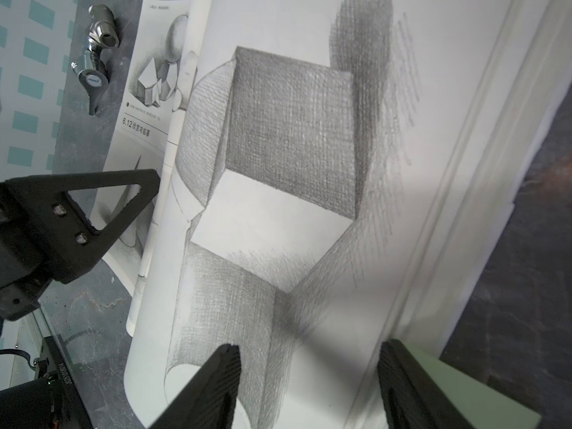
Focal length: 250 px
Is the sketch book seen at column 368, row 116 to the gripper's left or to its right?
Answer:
Pretty sure it's right.
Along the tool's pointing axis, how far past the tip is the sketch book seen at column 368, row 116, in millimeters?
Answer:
44 mm from the fingertips.
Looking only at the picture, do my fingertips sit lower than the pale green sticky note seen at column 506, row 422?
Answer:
No.
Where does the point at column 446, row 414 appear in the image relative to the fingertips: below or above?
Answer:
The point at column 446, row 414 appears below the fingertips in the image.
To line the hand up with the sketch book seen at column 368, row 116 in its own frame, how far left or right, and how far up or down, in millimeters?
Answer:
Move 23 mm to the right and 77 mm up.
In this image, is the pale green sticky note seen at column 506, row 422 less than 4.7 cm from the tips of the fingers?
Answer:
no
